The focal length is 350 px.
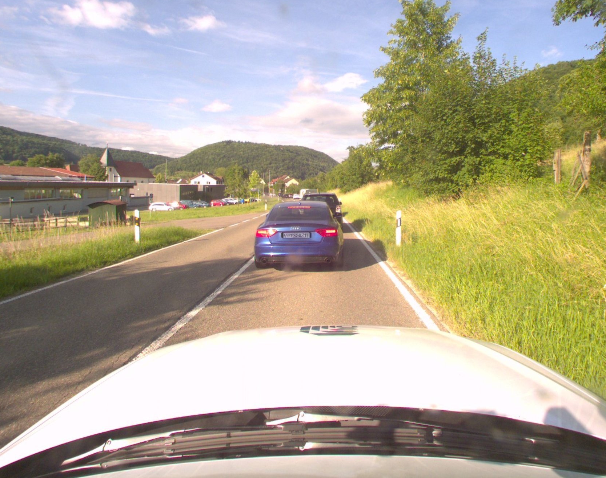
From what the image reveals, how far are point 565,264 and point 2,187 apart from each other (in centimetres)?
6102

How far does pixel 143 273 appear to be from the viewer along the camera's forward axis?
23.7ft

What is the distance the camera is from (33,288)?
6269 millimetres

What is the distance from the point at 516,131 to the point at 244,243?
1265 centimetres

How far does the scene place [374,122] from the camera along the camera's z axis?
76.2 ft

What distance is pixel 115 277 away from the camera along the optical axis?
696cm

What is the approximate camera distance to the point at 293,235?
6.73 metres

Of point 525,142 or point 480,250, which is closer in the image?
point 480,250

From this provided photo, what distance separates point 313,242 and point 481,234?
149 inches

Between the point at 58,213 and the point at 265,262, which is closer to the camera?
the point at 265,262

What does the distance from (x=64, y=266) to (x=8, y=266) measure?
87 cm

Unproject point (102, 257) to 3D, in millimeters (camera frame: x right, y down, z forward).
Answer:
(-4568, 368, 8543)

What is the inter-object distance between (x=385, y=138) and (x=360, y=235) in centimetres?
1543

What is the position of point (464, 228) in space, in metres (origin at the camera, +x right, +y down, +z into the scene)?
(4.30, -0.29, 9.14)

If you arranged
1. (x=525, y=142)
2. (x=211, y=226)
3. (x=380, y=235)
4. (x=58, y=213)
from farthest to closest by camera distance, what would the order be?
(x=58, y=213) → (x=211, y=226) → (x=525, y=142) → (x=380, y=235)

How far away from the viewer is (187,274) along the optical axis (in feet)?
23.2

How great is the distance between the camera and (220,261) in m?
8.34

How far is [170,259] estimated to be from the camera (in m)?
8.80

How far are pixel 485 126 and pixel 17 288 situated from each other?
17.1m

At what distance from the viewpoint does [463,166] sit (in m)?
17.1

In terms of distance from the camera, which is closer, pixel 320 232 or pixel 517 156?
pixel 320 232

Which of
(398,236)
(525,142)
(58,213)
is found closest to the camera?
(398,236)

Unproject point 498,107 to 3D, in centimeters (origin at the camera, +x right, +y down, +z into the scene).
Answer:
(867, -571, 1442)
